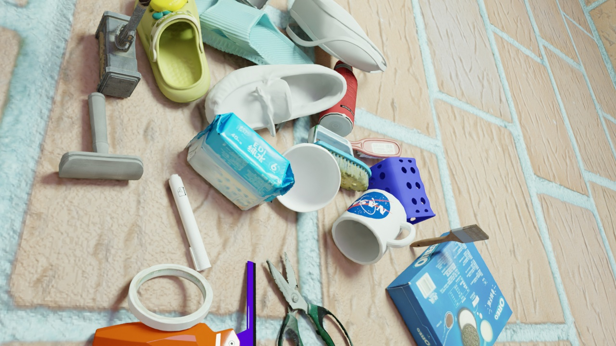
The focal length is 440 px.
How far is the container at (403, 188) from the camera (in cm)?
80.1
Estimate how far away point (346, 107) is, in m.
0.79
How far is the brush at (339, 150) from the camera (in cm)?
76.6
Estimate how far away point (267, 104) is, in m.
0.66
